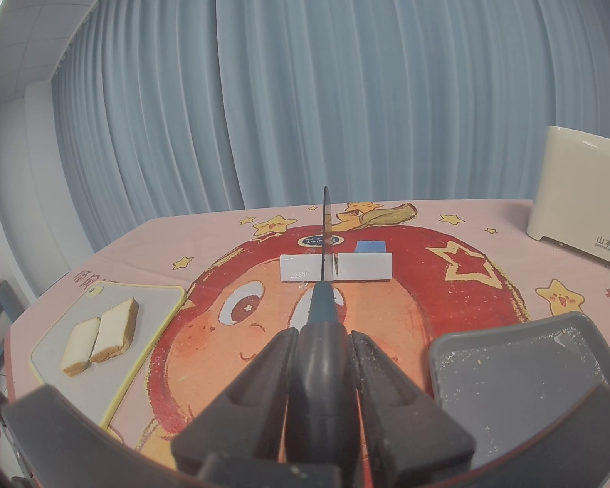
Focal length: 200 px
Q1. How far off is the spot at pixel (393,251) from the knife at pixel (325,305)?
A1. 17.8 centimetres

Q2. Depth to the knife at pixel (325,305), please.
A2. 8.4 centimetres

Q3. Of the two, the spot at pixel (148,308) and the spot at pixel (350,89), which one is farther back?
A3. The spot at pixel (350,89)

